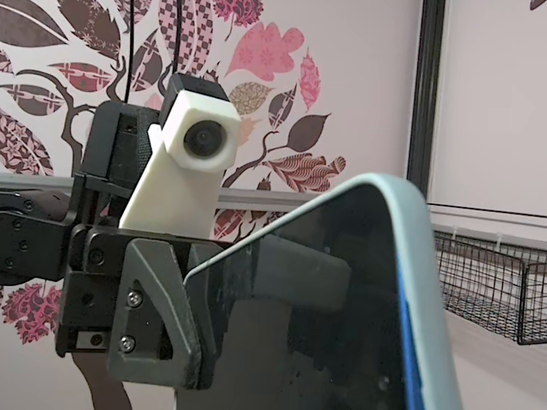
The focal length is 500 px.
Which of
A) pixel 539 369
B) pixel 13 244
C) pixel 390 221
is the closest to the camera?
pixel 390 221

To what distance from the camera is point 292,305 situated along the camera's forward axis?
139 millimetres

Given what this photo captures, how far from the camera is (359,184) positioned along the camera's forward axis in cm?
11.7

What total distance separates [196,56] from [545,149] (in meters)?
0.54

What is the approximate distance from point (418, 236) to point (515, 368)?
78.5 centimetres

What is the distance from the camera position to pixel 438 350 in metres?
0.10

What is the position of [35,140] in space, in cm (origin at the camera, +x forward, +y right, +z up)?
(70.2, -33.0, 8.4)

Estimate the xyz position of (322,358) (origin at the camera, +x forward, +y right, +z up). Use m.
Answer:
(0.123, 0.012, -0.035)

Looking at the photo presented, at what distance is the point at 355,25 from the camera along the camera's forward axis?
2.938 feet

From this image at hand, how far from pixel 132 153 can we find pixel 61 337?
124mm

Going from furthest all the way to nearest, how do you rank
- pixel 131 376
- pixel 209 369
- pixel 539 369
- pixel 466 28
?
pixel 466 28
pixel 539 369
pixel 131 376
pixel 209 369

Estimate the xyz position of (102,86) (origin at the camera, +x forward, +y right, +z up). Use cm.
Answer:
(73.3, -24.9, 16.1)

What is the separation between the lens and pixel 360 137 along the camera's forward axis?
3.017ft

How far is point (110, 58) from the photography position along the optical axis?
73.5 cm

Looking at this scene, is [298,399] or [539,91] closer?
[298,399]

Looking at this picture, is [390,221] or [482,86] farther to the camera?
[482,86]

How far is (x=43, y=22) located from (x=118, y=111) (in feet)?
1.48

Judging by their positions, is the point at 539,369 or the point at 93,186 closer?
the point at 93,186

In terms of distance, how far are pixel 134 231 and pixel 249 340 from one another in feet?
0.43

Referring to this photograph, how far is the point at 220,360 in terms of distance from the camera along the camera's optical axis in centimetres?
18.3

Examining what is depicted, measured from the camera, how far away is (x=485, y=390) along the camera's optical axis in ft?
2.68

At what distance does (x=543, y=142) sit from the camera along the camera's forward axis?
28.87 inches

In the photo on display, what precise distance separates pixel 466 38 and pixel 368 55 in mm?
170
